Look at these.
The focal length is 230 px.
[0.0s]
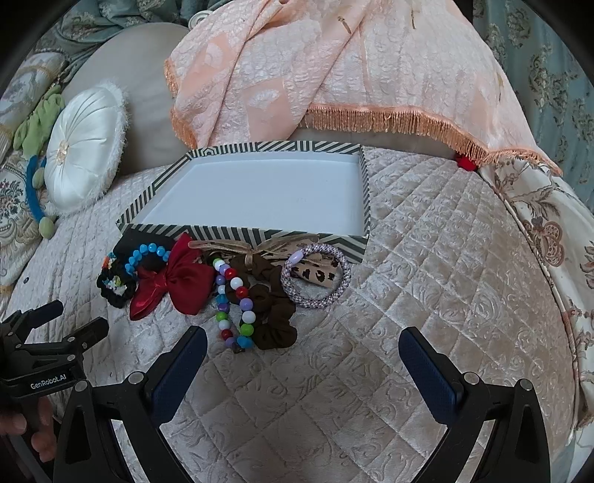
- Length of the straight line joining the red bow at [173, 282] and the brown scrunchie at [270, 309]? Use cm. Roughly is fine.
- 10 cm
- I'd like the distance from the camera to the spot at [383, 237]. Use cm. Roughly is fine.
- 24 cm
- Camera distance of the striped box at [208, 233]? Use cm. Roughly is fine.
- 22 cm
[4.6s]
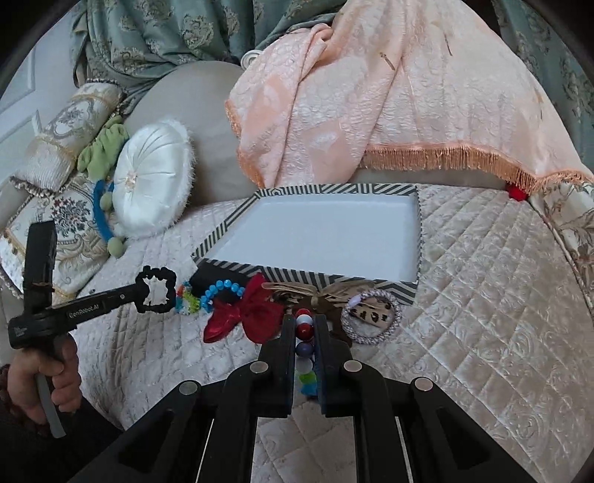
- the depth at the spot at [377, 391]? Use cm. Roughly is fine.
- 6 cm
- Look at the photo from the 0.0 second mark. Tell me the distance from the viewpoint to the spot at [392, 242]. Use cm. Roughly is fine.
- 23 cm
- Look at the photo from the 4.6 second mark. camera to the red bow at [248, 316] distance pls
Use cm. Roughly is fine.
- 23 cm
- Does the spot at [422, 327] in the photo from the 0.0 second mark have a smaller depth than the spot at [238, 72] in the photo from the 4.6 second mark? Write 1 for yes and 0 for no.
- 1
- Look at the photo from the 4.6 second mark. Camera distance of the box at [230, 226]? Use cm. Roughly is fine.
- 42 cm
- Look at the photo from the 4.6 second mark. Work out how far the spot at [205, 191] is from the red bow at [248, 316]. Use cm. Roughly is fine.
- 57 cm
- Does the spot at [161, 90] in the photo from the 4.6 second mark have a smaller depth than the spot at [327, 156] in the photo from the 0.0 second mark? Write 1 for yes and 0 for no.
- 0
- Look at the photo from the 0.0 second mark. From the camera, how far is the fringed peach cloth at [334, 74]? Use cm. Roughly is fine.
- 31 cm
